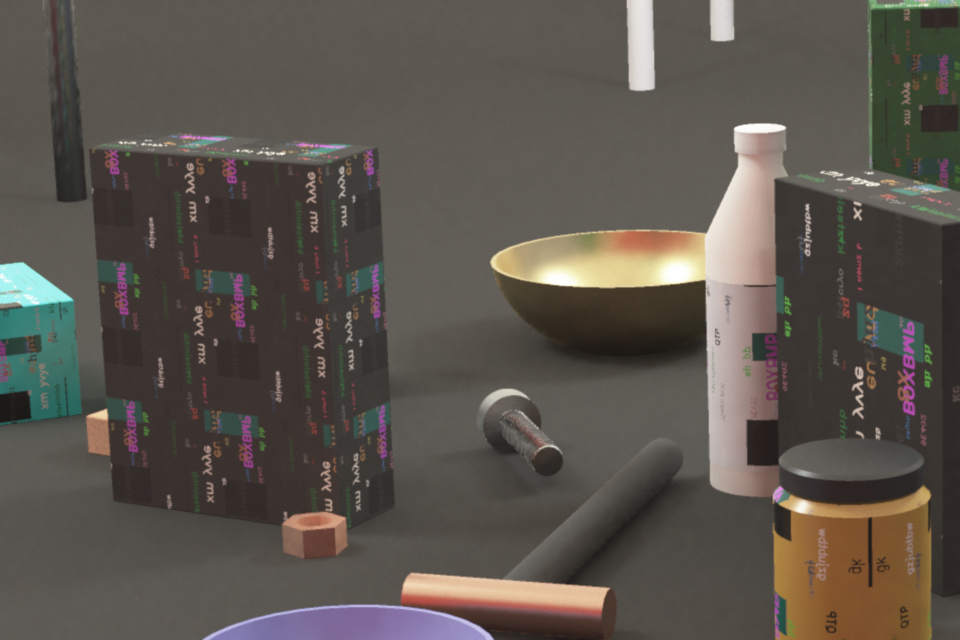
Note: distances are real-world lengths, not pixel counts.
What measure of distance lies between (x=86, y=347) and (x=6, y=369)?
0.219m

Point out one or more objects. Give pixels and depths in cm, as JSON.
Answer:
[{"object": "bowl", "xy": [609, 308], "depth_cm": 208.3}, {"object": "nut", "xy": [314, 535], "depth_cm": 170.5}]

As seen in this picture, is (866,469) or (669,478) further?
(669,478)

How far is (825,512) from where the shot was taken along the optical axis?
1.478 meters

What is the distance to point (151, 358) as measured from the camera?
1.794m

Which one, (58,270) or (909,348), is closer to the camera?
(909,348)

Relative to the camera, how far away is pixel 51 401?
2029 millimetres

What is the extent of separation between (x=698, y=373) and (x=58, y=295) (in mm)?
443

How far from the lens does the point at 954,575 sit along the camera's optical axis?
1.599 m

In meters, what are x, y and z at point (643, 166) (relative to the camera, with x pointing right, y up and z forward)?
(0.156, 0.146, 2.864)

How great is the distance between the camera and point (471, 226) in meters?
2.615

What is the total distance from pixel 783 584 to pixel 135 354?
0.477m

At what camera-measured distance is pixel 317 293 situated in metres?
1.721

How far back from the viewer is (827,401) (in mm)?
1676

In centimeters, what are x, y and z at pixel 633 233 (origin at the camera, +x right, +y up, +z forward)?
(11.5, 6.5, 225.9)

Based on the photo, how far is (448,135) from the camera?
3076 millimetres

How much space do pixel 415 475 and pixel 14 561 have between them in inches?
10.64

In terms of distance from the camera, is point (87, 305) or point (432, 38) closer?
point (87, 305)
